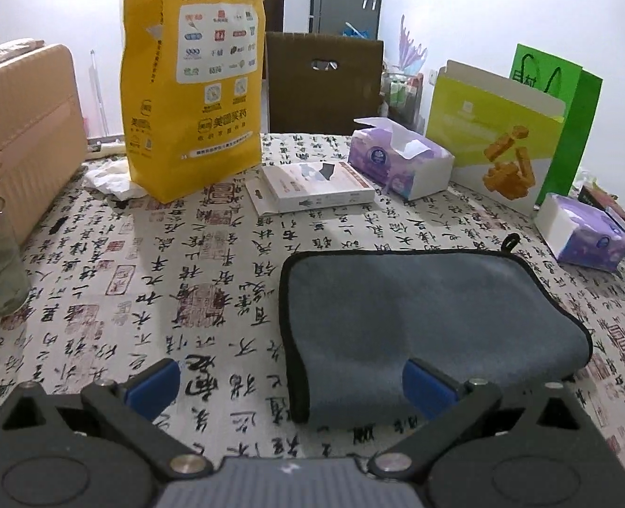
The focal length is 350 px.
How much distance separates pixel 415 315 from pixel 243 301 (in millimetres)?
158

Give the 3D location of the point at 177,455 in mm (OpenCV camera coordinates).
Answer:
(-26, 39, 57)

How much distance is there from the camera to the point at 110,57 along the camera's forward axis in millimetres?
2020

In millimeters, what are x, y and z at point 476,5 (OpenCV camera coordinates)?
(771, -1153, 1184)

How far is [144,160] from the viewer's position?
1.380 ft

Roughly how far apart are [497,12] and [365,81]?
0.726 metres

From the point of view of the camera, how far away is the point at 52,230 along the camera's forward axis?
0.381 m

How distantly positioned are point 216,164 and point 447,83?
14.61 inches

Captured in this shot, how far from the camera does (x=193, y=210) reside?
0.428 m

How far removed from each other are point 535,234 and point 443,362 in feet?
1.099

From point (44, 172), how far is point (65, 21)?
2.572 metres

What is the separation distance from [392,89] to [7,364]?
207.7cm

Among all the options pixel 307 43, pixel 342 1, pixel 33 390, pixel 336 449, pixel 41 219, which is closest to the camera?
pixel 33 390

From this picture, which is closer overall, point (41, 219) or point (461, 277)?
point (461, 277)

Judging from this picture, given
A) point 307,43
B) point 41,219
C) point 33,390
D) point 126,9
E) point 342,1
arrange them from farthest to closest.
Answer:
point 342,1 → point 307,43 → point 41,219 → point 126,9 → point 33,390

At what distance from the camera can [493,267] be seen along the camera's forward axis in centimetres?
36.8

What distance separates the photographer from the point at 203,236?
0.389m

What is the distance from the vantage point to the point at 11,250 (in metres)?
0.262

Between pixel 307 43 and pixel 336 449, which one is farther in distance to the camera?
pixel 307 43

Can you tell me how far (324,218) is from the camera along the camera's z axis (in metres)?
0.434

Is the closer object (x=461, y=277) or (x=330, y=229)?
(x=461, y=277)

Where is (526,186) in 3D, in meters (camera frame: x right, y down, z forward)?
(0.342, -0.112, 0.477)

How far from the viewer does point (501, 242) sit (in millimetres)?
433
